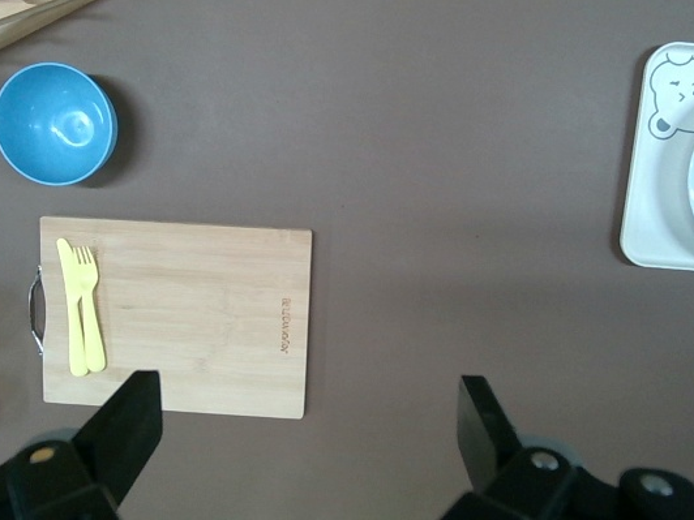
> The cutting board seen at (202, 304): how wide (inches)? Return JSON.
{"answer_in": 12.7}
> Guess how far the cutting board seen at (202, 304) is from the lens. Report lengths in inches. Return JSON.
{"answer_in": 24.2}
